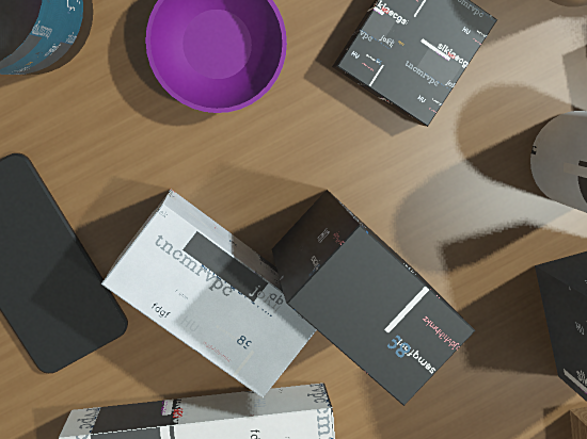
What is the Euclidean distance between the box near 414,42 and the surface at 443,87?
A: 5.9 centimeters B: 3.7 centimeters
B
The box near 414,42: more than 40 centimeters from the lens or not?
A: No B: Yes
B
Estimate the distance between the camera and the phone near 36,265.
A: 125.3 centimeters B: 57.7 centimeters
B
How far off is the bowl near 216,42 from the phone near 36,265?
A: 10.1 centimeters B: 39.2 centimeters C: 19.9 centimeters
C
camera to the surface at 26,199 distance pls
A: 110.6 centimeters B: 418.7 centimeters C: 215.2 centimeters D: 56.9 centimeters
D
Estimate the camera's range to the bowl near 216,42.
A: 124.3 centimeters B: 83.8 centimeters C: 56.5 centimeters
C
